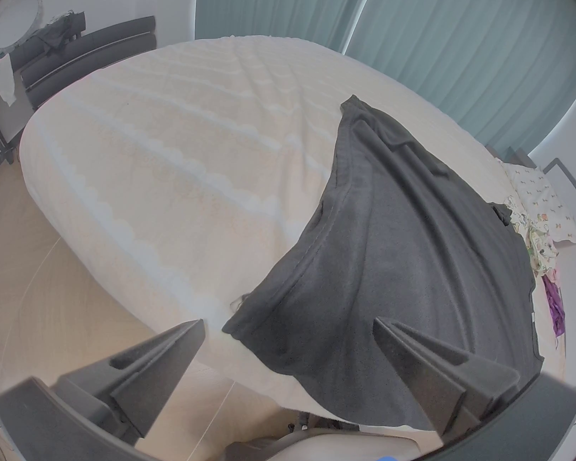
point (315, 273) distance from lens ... 11 centimeters
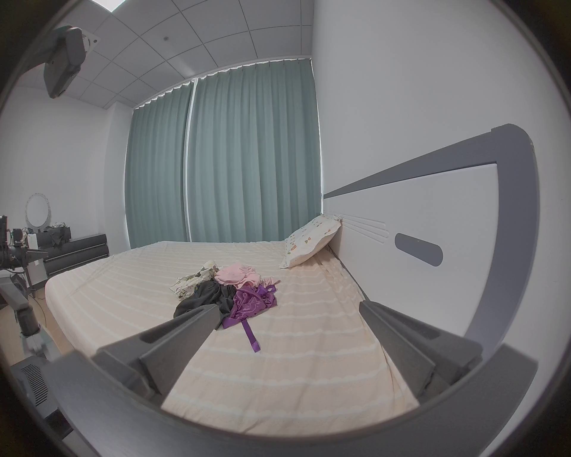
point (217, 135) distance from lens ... 175 centimeters
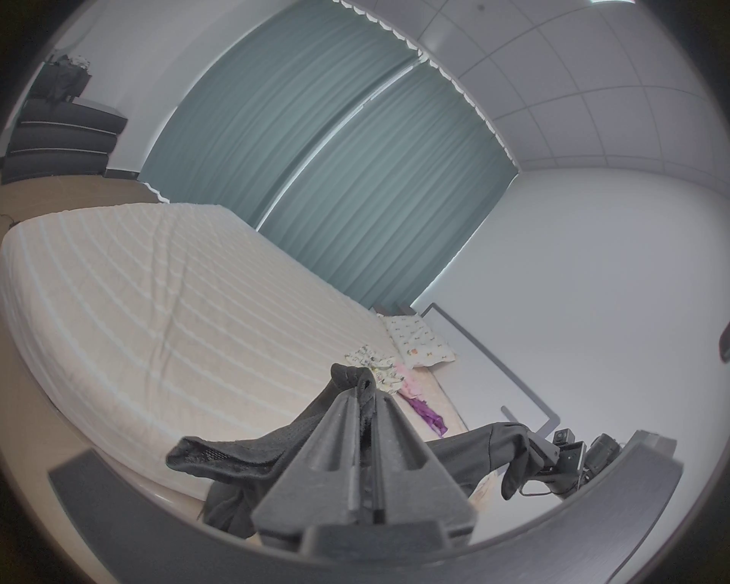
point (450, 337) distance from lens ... 152 centimeters
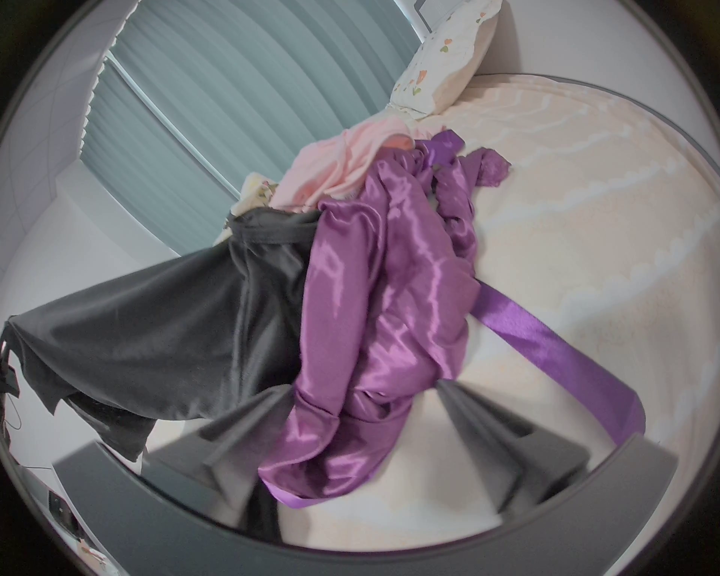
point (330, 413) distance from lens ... 9 centimeters
